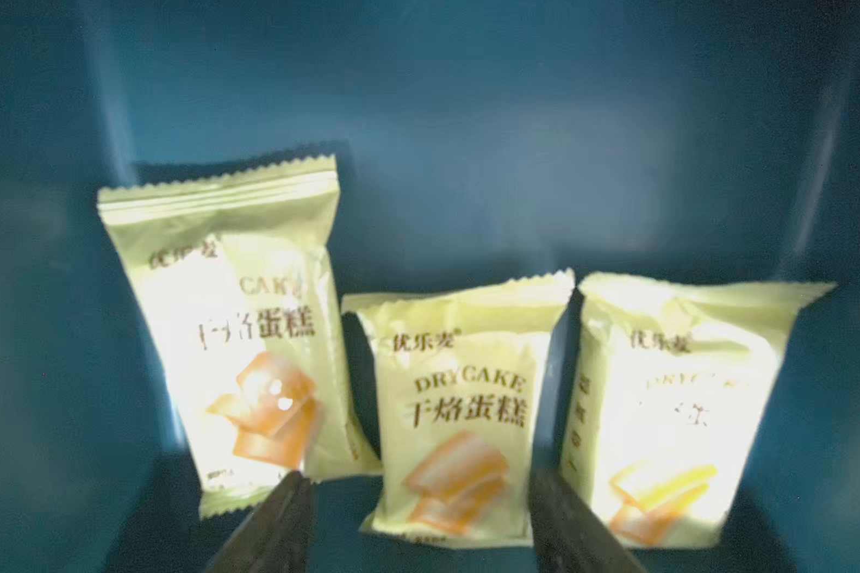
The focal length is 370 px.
[INFO] tip-to-open teal metal drawer at (474, 89) offset: right: 8 mm, up: 81 mm and forward: 49 mm
